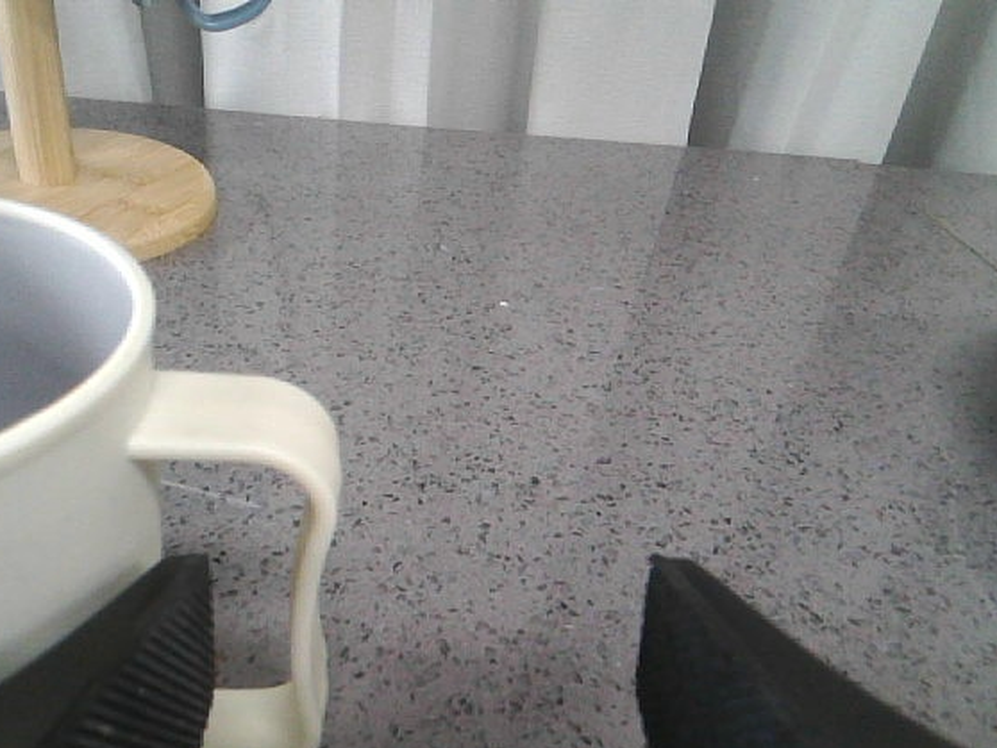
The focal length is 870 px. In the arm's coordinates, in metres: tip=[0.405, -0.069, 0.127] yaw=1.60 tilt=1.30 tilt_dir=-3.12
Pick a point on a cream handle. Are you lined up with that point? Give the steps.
Cream handle: at (224, 418)
Going straight down, the gripper lands: below the picture
Offset right in the picture ≈ -0.029 m
Offset up in the picture ≈ 0.020 m
Picture right, in the arm's axes = (cos(yaw), sin(yaw)) = (cos(1.60), sin(1.60)) = (-0.029, 1.000)
Picture up, in the arm's axes = (-sin(yaw), cos(yaw)) = (-1.000, -0.029)
Move = offset right · picture right + offset up · picture up = -0.029 · (-0.029, 1.000) + 0.020 · (-1.000, -0.029) = (-0.019, -0.030) m
New position = tip + move = (0.405, -0.069) + (-0.019, -0.030) = (0.386, -0.099) m
Distance to move = √((-0.019)² + (-0.030)²) = 0.036 m
Lined up (within 0.02 m)? 0.036 ≥ 0.02, so no
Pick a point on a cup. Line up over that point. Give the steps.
Cup: at (45, 518)
Going straight down, the gripper lands: below the picture
Offset right in the picture ≈ -0.047 m
Offset up in the picture ≈ -0.001 m
Picture right, in the arm's axes = (cos(yaw), sin(yaw)) = (cos(1.60), sin(1.60)) = (-0.029, 1.000)
Picture up, in the arm's axes = (-sin(yaw), cos(yaw)) = (-1.000, -0.029)
Move = offset right · picture right + offset up · picture up = -0.047 · (-0.029, 1.000) + (-0.001) · (-1.000, -0.029) = (0.002, -0.047) m
New position = tip + move = (0.405, -0.069) + (0.002, -0.047) = (0.407, -0.116) m
Distance to move = √(0.002² + (-0.047)²) = 0.047 m
Lined up before moving (within 0.02 m)? 0.047 ≥ 0.02, so no
